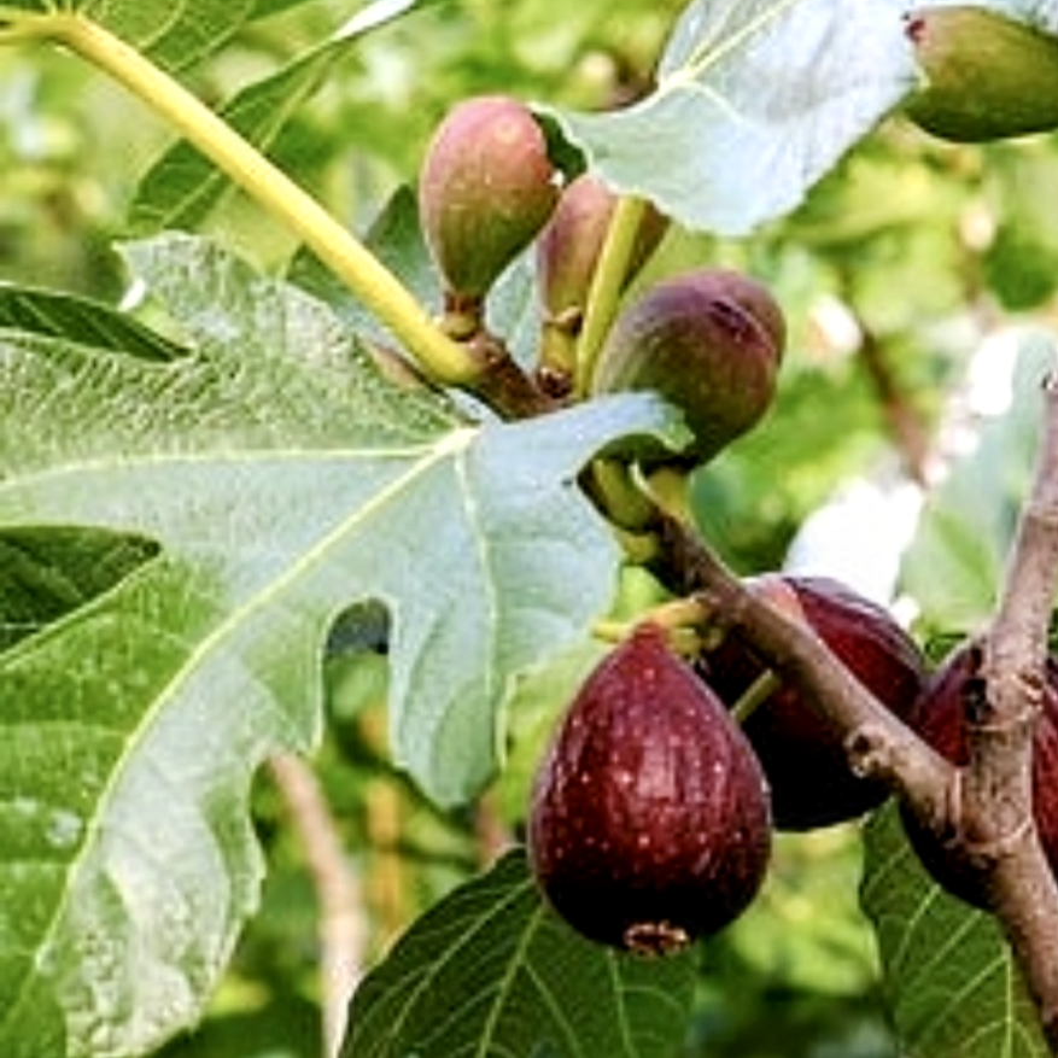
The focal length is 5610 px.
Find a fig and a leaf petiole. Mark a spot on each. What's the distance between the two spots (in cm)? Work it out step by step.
Fig: pixel (648, 805), depth ≈ 87.5 cm
Leaf petiole: pixel (273, 196), depth ≈ 92.7 cm
Gap across the image ≈ 11.6 cm
Depth gap = 92.7 - 87.5 = 5.2 cm
Total distance = sqrt(gap across the image^2 + depth gap^2) = sqrt(11.6^2 + 5.2^2) = 12.7 cm
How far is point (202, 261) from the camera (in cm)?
90.4
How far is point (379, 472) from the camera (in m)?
0.88
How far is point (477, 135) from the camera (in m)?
0.94
